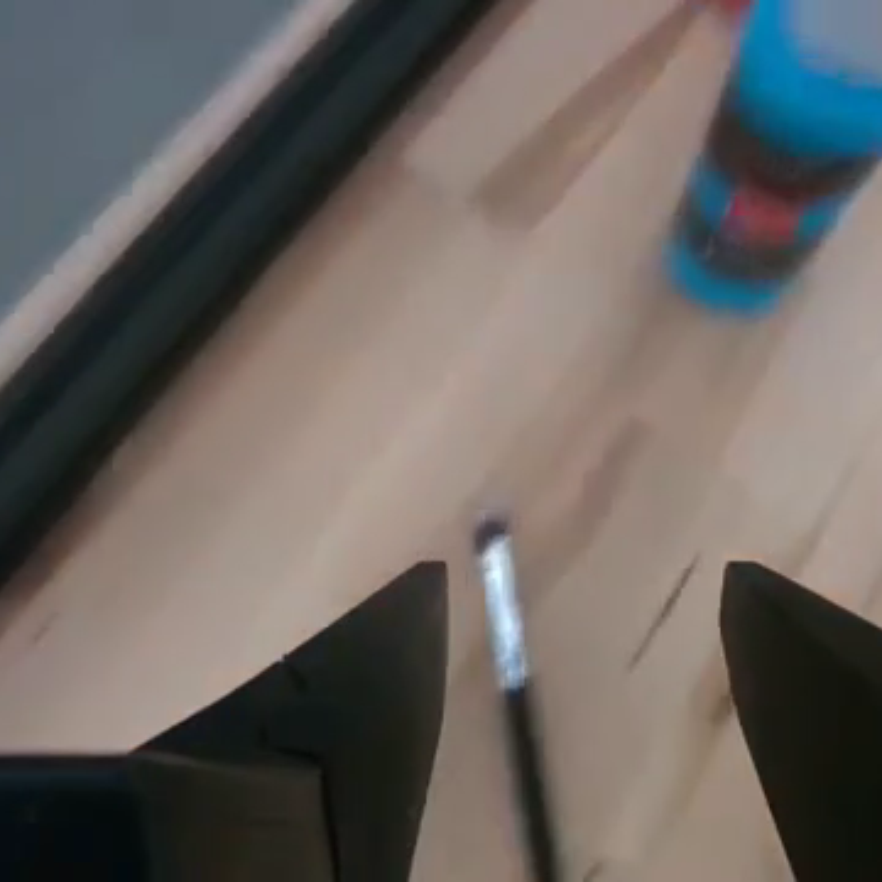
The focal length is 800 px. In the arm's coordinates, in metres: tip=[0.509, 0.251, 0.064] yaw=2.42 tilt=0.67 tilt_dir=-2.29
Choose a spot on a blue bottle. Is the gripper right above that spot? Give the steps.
Blue bottle: pixel (844, 60)
Going straight down, the gripper lands at: (579, 631)
Gap right in the picture ≈ 0.040 m
Gap up in the picture ≈ 0.080 m
Picture right, in the arm's axes = (cos(yaw), sin(yaw)) = (cos(2.42), sin(2.42)) = (-0.751, 0.661)
Picture up, in the arm's axes = (-sin(yaw), cos(yaw)) = (-0.661, -0.751)
Move = gap right * picture right + gap up * picture up = 0.040 * (-0.751, 0.661) + 0.080 * (-0.661, -0.751) = (-0.083, -0.034) m
Goal = tip + move = (0.509, 0.251) + (-0.083, -0.034) = (0.426, 0.217) m
Distance to move = sqrt((-0.083)^2 + (-0.034)^2) = 0.090 m
Lined up (within 0.02 m)? 0.090 >= 0.02, so no
